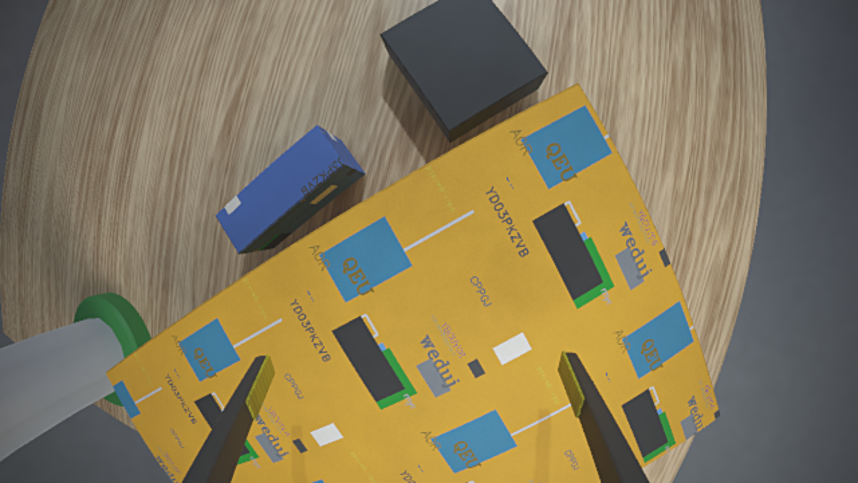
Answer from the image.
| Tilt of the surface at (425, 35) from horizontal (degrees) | 0 |
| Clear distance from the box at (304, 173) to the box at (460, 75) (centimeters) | 5 |
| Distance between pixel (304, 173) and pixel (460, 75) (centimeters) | 9 |
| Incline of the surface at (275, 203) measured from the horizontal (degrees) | 0 |
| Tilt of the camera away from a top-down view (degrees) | 6 |
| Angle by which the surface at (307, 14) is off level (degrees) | 0 |
